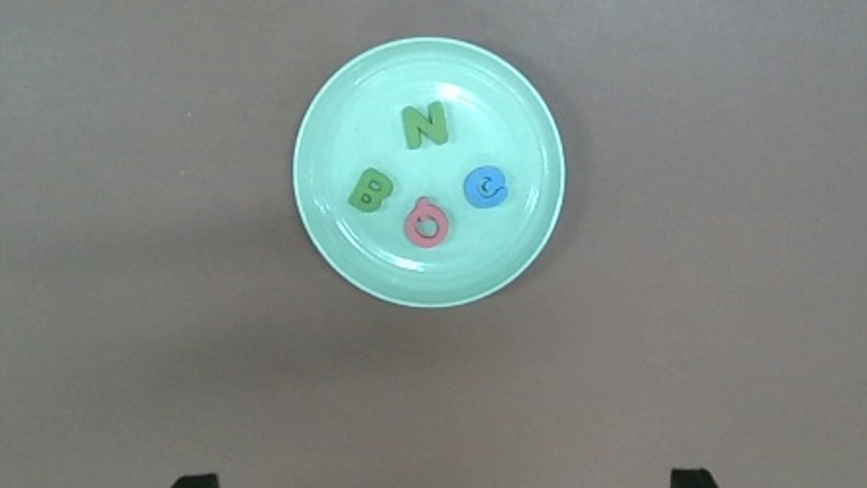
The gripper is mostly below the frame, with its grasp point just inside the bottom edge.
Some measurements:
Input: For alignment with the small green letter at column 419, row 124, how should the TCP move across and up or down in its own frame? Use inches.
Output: The sideways and vertical offset from the gripper's axis to the small green letter at column 419, row 124 is 1.7 inches left and 2.9 inches up.
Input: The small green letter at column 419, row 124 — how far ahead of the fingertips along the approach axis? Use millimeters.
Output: Estimated 416 millimeters.
